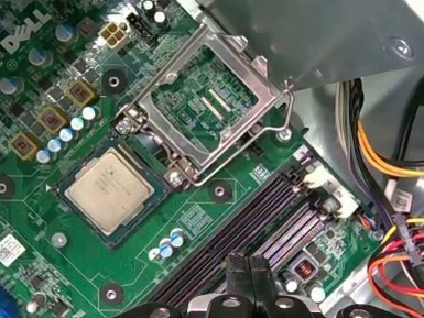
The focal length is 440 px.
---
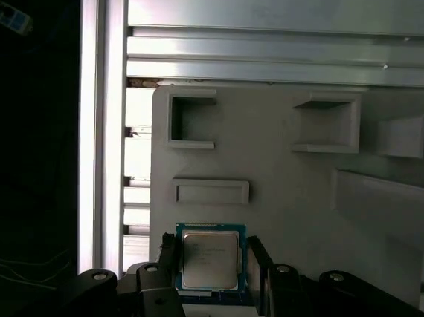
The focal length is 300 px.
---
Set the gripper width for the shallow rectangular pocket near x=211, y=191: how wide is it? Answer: The shallow rectangular pocket near x=211, y=191 is roughly 19 mm across.
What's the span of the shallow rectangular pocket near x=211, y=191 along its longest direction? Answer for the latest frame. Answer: Tip to tip, the shallow rectangular pocket near x=211, y=191 measures about 56 mm.
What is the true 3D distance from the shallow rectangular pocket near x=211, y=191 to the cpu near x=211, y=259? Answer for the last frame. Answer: The shallow rectangular pocket near x=211, y=191 and the cpu near x=211, y=259 are 71 mm apart.
